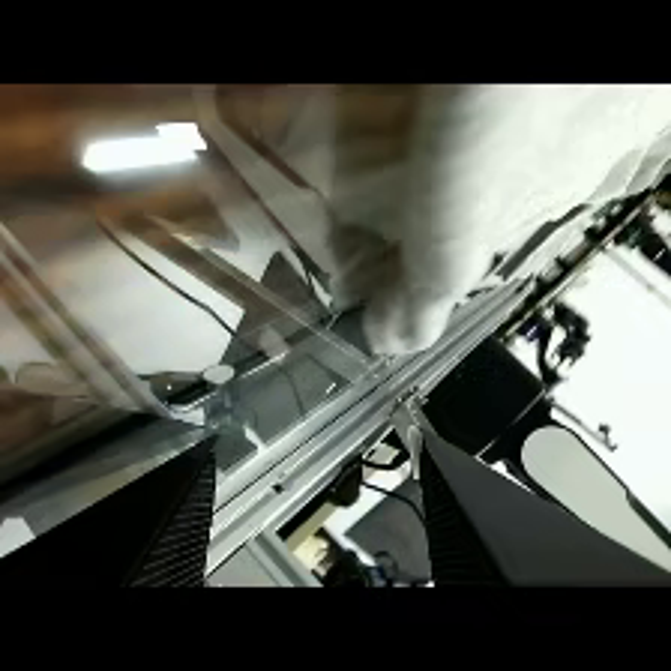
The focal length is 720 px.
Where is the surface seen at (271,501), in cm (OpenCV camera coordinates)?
(-2.2, 8.2, 38.0)

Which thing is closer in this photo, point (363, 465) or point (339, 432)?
point (339, 432)

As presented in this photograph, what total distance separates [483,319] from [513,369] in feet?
0.177

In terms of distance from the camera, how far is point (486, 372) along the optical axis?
631 millimetres

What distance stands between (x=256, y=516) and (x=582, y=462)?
0.359 m

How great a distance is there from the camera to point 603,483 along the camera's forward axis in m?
0.606

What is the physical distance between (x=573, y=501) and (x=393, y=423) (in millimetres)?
210

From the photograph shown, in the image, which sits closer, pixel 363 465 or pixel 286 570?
pixel 286 570

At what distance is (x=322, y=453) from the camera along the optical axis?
425mm

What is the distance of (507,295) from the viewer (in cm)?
73.0

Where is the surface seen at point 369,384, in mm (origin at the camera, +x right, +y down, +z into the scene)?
(38, 26, 473)

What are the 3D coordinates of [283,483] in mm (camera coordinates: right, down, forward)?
(-16, 76, 393)

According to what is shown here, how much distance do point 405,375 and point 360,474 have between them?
17.2cm

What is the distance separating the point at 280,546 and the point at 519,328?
7.827ft

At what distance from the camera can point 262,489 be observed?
379 mm

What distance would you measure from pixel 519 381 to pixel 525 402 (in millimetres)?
21

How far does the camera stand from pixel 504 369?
63.7 cm

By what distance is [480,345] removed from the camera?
2.102 feet

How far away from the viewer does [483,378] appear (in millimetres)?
629

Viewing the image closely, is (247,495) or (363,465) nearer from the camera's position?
(247,495)

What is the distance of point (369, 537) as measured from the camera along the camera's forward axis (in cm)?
186.8
